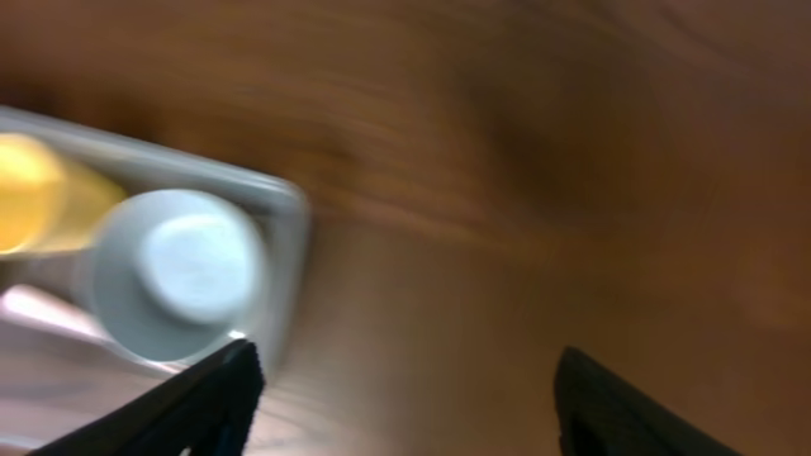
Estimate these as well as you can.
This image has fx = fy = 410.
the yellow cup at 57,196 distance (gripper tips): 0.306 meters
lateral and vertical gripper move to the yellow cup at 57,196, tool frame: 0.239 meters left, 0.027 meters down
